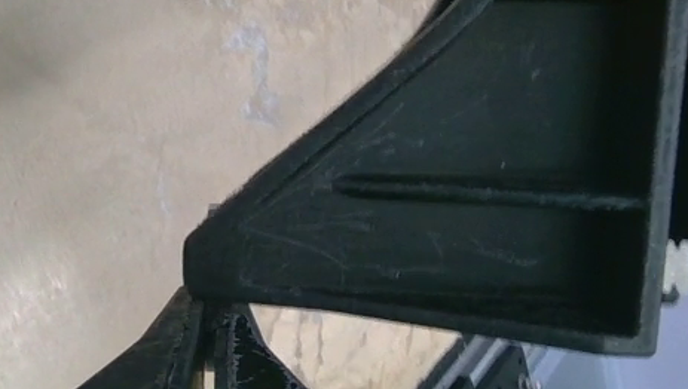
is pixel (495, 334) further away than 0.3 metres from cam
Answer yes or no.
No.
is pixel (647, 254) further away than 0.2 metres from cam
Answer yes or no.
No.
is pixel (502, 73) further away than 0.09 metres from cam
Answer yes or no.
Yes.
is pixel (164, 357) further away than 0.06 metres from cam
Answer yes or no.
Yes.
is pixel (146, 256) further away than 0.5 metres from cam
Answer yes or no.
No.
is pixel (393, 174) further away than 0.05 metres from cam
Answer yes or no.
Yes.
